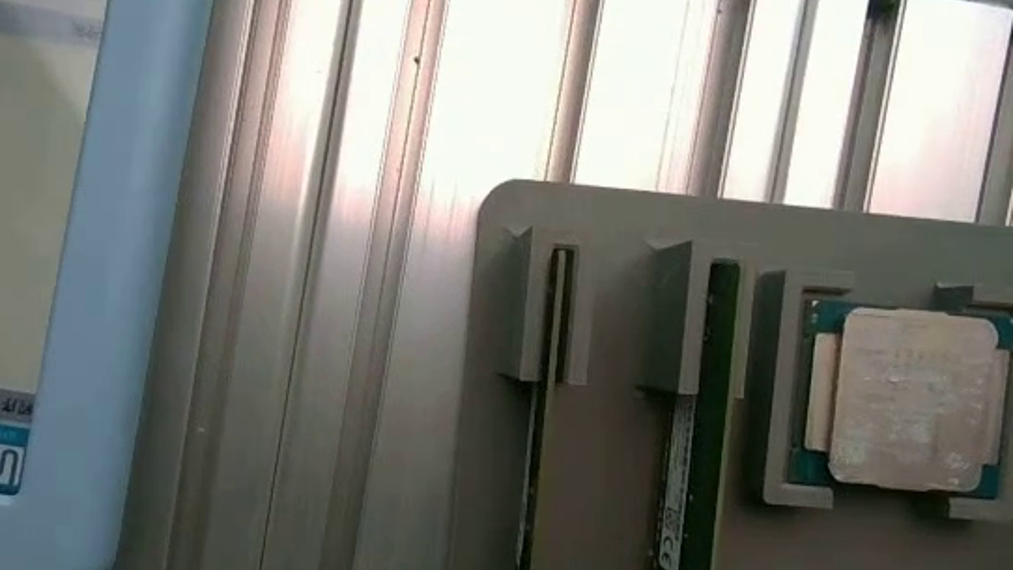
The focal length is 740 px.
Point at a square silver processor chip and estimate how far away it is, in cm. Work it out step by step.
Location: (920, 393)
Edges: (909, 490), (927, 312)
Apparent span = sqrt((927 - 909)**2 + (490 - 312)**2) = 179 px
Physical span ~ 4.3 cm
Distance from the camera = focal length * physical span / apparent span = 740 * 4.3 / 179 = 17.8 cm
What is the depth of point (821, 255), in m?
0.188
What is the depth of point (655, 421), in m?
0.187
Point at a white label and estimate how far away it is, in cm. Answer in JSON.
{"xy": [683, 412], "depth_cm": 17.4}
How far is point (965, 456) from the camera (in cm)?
17.7
